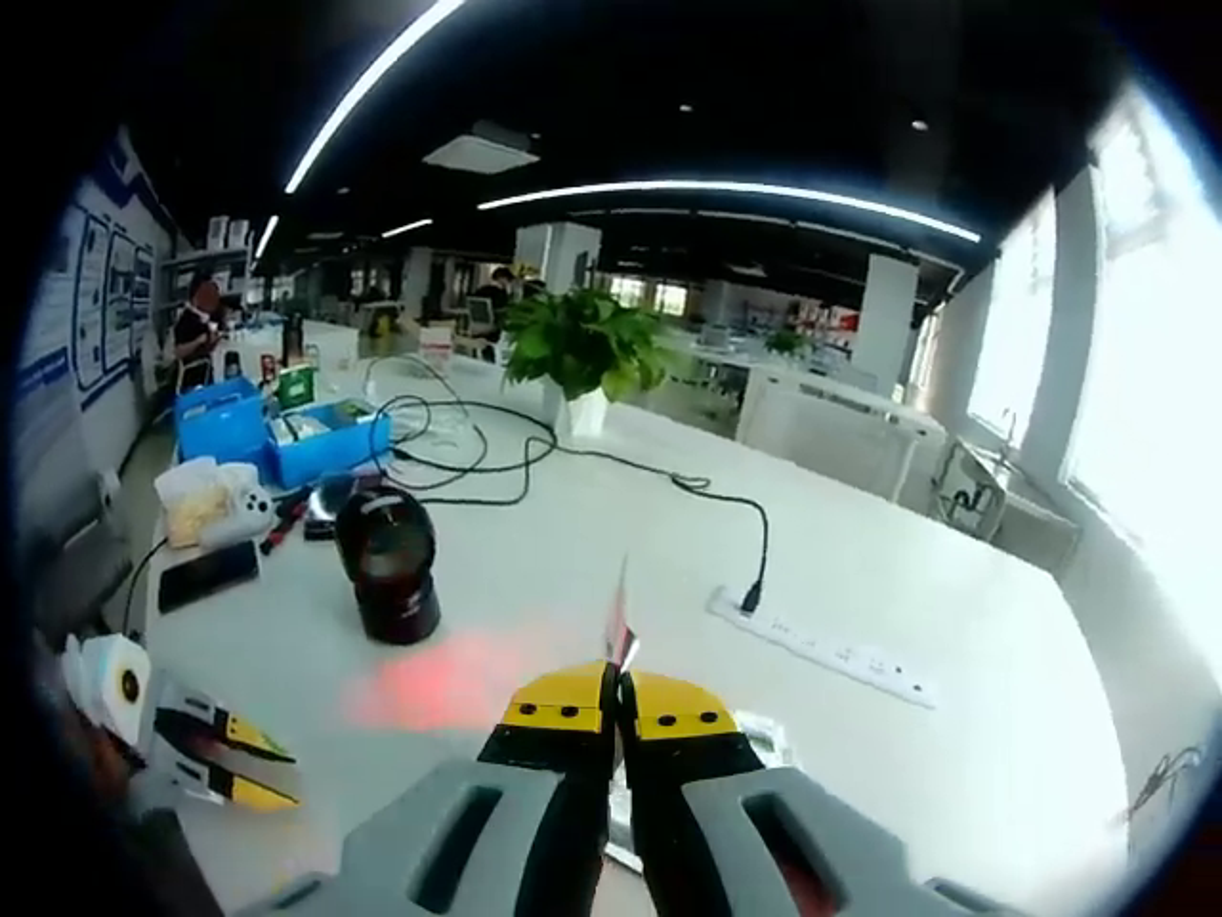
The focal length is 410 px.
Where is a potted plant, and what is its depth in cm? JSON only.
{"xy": [589, 354], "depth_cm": 72.2}
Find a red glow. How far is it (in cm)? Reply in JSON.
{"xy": [449, 682], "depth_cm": 27.7}
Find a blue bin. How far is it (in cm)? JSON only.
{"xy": [287, 425], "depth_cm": 47.6}
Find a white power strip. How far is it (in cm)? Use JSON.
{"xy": [818, 646], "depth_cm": 37.9}
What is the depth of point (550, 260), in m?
4.81
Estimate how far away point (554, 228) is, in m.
4.64
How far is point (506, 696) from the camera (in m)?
0.28
